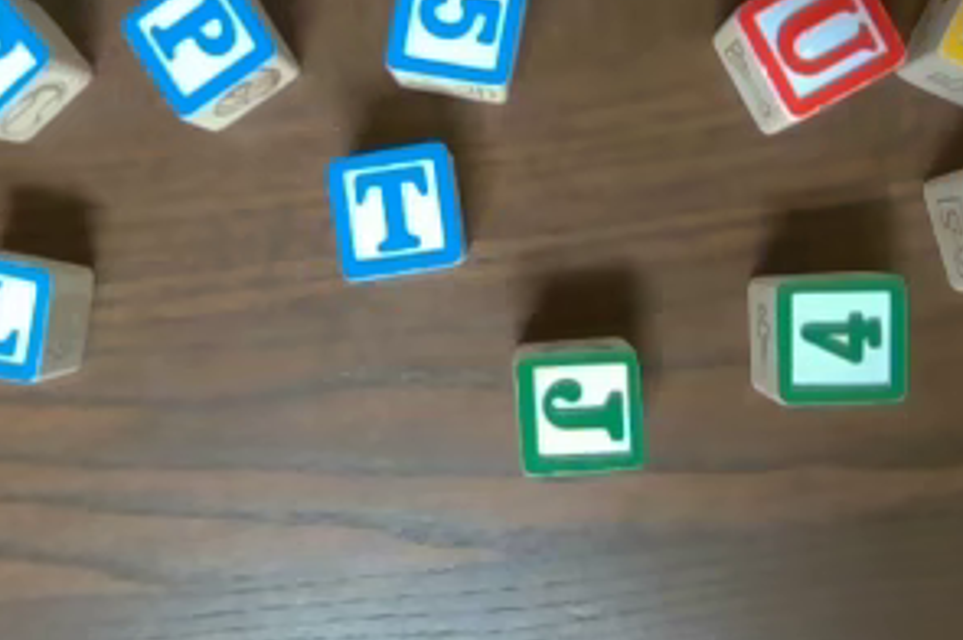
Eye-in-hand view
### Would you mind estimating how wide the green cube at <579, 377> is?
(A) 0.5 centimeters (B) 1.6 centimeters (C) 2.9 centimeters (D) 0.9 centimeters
C

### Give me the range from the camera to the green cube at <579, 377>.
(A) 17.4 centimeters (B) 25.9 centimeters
B

